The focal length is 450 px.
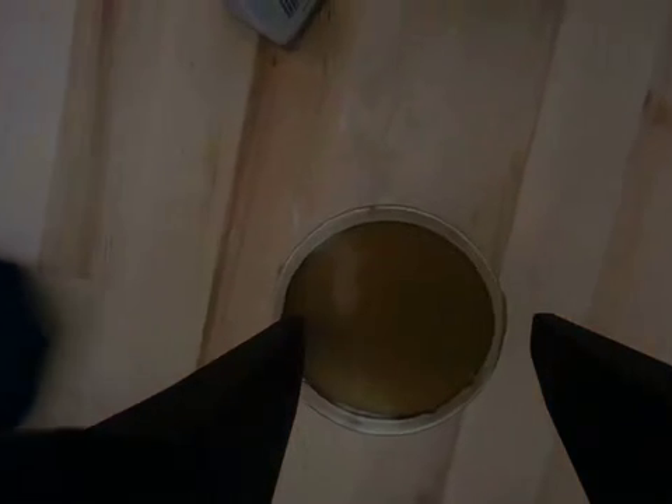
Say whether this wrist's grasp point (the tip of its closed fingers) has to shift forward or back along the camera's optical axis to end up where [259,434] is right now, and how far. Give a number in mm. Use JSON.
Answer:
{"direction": "back", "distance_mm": 29}

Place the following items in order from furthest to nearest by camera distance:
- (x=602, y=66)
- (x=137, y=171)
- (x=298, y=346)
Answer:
(x=137, y=171) → (x=602, y=66) → (x=298, y=346)

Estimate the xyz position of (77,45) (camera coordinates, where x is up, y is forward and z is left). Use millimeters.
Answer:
(102, 235, 126)

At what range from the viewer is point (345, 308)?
111 mm

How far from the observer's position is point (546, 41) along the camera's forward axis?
0.662 ft

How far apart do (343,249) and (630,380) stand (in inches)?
2.57

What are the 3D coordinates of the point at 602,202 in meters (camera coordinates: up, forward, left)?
(0.024, 0.203, -0.126)

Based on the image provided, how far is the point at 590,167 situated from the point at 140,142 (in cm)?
21.9

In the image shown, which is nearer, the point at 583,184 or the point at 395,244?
the point at 395,244

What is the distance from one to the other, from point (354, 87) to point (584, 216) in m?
0.125

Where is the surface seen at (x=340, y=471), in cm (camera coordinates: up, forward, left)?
(-11.3, 23.2, -0.3)

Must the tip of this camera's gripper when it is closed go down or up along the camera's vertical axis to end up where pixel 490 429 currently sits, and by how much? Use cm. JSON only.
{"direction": "down", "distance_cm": 6.9}

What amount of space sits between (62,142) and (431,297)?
0.218 m

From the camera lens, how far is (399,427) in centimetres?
11.5

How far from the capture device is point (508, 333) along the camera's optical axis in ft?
0.702

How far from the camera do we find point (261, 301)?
0.759ft

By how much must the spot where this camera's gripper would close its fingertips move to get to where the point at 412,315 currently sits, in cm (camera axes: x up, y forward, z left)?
(0.4, 0.2, 0.2)

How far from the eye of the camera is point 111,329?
0.803ft

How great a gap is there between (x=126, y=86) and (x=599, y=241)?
24.2 cm

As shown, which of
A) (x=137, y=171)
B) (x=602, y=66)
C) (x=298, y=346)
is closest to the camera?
(x=298, y=346)

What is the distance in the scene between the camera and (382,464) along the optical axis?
0.751 ft

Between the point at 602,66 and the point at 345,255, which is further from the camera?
the point at 602,66

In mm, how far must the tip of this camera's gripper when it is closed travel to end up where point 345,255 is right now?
26

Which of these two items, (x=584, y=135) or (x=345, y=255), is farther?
(x=584, y=135)

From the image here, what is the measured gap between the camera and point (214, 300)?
0.235 metres

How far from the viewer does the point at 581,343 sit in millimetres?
81

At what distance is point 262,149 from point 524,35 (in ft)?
0.442
